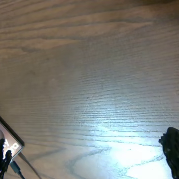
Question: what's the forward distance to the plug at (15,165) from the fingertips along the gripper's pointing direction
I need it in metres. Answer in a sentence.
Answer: For the fingertips to be even with the plug at (15,165), the arm must advance 0.17 m.

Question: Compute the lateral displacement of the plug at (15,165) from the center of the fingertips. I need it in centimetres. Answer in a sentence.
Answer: The TCP must translate sideways to align with the plug at (15,165), by 13 cm to the left.

